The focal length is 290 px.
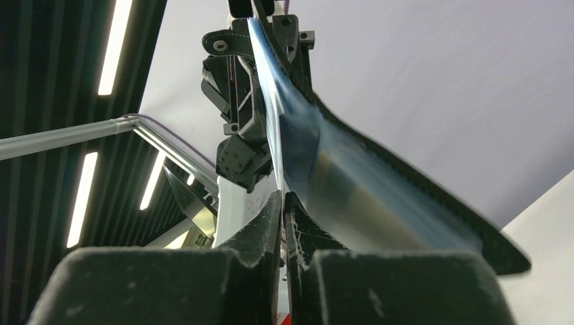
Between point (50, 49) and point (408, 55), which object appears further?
point (50, 49)

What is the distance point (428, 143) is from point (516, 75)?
186 millimetres

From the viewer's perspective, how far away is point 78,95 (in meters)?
1.990

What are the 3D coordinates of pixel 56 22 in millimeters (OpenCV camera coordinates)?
(-1291, -795, 1636)

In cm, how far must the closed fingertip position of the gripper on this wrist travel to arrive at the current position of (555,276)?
47.0

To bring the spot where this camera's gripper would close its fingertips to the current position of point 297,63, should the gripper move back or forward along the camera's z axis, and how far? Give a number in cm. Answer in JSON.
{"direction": "forward", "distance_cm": 9.5}

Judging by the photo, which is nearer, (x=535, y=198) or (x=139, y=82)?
(x=535, y=198)

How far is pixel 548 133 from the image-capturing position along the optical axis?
0.526 meters

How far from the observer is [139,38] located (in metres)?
2.187

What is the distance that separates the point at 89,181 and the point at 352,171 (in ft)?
9.940

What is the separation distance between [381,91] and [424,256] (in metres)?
0.628

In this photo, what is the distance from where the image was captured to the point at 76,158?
236.2cm

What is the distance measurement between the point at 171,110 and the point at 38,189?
2096 millimetres

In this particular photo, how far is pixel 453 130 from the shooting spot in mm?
585

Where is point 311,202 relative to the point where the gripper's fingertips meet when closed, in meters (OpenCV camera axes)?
(0.015, 0.004, 0.003)

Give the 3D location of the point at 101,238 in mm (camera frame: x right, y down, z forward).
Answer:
(-2056, 837, 3238)

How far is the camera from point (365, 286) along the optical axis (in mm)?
32

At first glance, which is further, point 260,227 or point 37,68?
point 37,68

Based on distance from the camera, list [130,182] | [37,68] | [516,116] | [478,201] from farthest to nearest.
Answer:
[130,182] > [37,68] > [478,201] > [516,116]

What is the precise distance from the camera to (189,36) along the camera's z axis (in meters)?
0.726

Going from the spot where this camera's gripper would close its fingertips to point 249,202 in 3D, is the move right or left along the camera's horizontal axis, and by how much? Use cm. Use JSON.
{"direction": "left", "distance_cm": 4.7}

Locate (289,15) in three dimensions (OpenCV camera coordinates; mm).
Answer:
(3, -123, 243)

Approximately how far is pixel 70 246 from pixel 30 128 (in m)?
1.555

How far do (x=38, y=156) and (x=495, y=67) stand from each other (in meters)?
2.646

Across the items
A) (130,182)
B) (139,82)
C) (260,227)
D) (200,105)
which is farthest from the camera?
(130,182)

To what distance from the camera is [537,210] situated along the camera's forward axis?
509 millimetres

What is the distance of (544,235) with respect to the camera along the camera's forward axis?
1.510 ft
